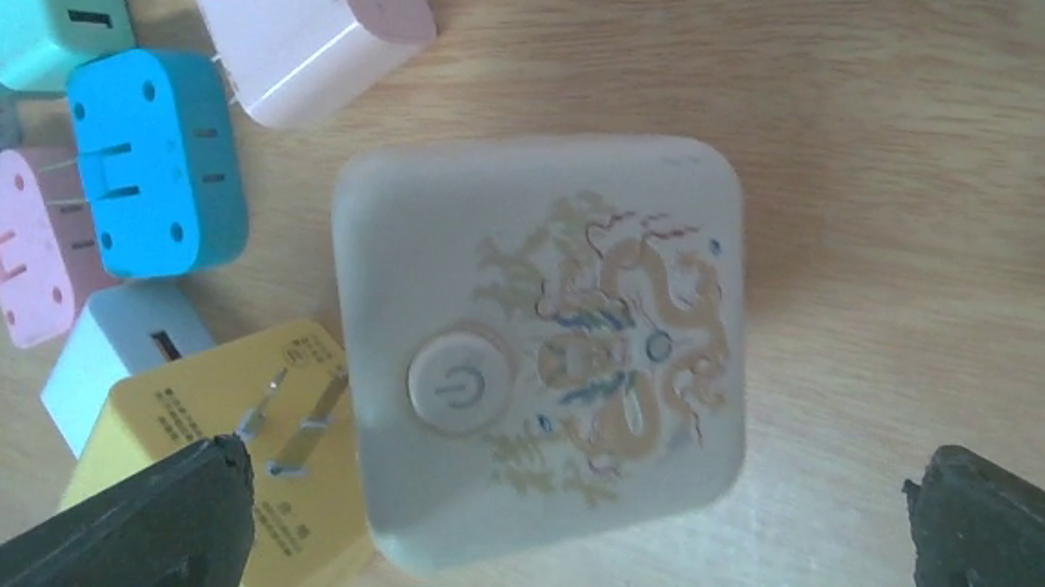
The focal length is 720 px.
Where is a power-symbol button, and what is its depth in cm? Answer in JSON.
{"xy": [458, 375], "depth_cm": 9.0}
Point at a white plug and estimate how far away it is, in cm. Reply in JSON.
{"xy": [139, 326], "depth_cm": 21.3}
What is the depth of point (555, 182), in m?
0.092
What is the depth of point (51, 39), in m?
0.200
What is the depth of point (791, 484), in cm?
14.6
